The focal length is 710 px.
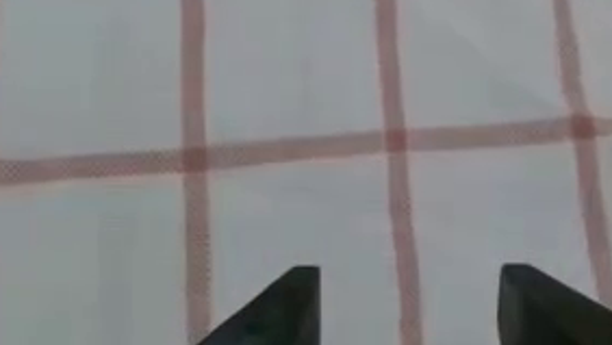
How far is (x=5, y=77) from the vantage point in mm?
194

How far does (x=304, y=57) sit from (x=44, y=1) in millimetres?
74

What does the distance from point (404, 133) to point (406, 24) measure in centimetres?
3.3

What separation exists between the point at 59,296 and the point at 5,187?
0.105 ft

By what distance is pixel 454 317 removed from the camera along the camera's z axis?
190mm

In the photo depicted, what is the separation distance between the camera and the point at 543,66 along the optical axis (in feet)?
0.682

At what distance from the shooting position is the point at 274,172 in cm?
19.4

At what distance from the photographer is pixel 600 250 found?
0.646 feet

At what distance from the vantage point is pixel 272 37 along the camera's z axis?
203mm

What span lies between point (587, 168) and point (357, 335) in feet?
0.274

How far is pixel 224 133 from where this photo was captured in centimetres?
19.5

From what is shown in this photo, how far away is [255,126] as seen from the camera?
19.7 cm

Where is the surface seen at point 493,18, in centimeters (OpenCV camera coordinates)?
(5.7, -4.7, 21.0)

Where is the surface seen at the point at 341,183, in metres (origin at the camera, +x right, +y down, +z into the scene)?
(0.010, 0.003, 0.195)

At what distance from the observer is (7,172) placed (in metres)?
0.188

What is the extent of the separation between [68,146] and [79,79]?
19 mm

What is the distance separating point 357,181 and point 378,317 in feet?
0.124

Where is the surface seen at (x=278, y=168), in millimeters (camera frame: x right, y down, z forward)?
(-7, -1, 195)
